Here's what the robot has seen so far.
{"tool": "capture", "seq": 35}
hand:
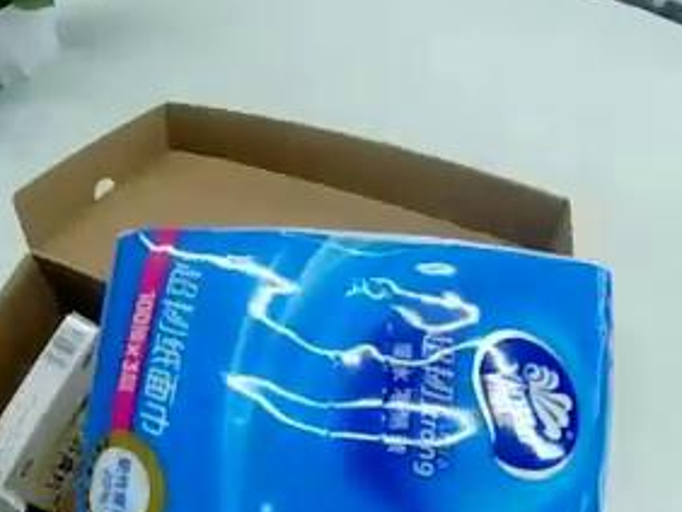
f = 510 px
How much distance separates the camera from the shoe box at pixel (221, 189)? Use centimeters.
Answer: 33.9
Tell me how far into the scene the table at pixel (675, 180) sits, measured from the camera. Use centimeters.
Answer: 42.7
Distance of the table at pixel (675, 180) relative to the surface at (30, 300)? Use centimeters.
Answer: 56.3
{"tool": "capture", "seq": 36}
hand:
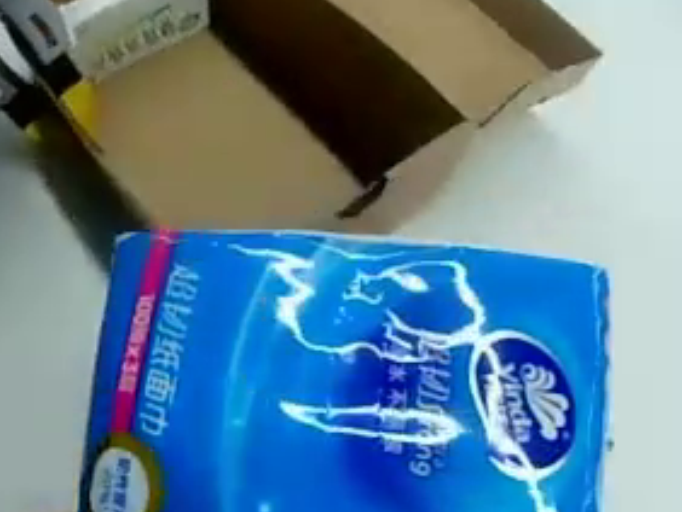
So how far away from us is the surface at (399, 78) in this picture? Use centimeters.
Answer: 26.7
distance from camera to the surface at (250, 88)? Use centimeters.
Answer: 34.9
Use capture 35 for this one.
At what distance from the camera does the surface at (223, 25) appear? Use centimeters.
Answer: 65.3
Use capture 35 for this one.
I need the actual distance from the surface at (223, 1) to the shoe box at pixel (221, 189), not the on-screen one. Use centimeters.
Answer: 52.5
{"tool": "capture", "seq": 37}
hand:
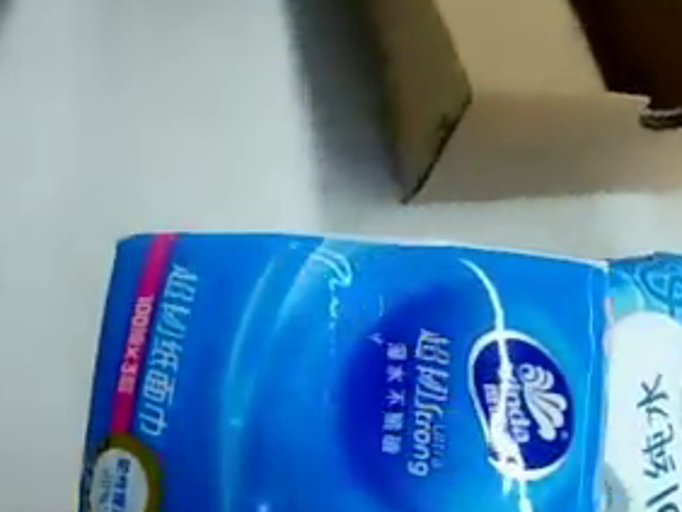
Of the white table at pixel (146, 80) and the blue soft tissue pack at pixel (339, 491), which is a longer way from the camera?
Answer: white table
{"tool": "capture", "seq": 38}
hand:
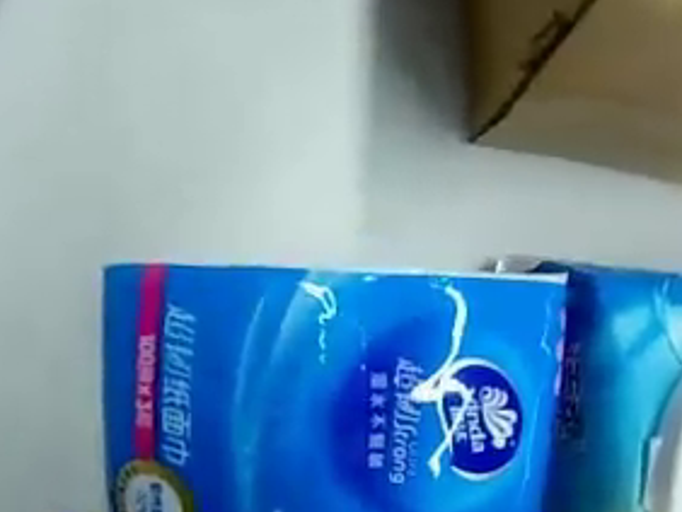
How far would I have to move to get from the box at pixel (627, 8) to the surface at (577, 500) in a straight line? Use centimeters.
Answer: 10.5
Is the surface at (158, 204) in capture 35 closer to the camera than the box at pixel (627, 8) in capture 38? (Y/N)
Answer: N
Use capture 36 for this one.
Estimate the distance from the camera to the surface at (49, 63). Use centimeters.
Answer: 26.0
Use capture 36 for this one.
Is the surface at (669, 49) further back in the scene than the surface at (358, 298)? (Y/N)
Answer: Y
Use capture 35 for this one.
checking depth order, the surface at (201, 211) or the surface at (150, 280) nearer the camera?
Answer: surface at (150, 280)
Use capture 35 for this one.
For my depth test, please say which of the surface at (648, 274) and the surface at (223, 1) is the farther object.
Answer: surface at (223, 1)
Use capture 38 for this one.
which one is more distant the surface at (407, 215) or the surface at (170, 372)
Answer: surface at (407, 215)
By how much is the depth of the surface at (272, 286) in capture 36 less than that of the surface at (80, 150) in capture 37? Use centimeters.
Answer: 12.4
